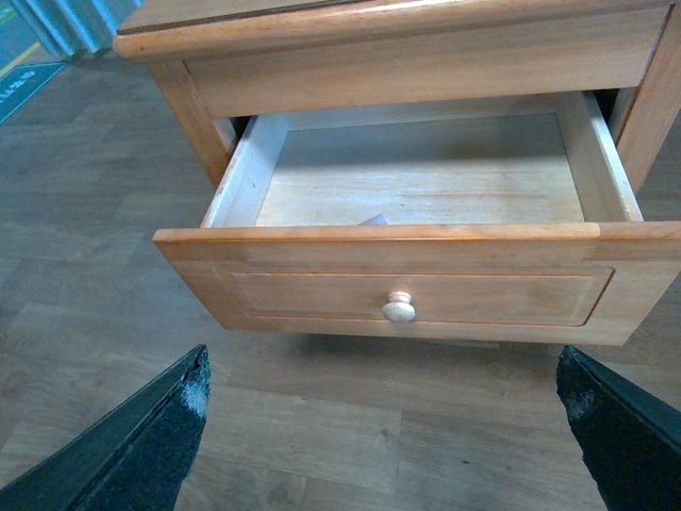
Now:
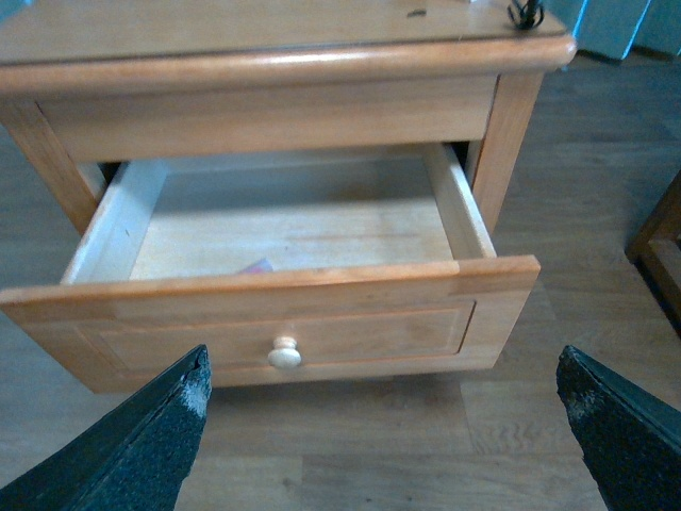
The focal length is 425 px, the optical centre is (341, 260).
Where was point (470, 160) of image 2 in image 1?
[618, 112]
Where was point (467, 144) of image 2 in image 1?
[616, 93]
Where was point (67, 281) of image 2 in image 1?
[206, 225]
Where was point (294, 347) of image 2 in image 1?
[408, 302]
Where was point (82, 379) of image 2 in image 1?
[214, 314]
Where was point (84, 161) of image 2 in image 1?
[220, 116]
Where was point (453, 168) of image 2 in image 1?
[595, 122]
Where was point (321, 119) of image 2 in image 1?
[450, 68]
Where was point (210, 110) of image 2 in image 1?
[337, 62]
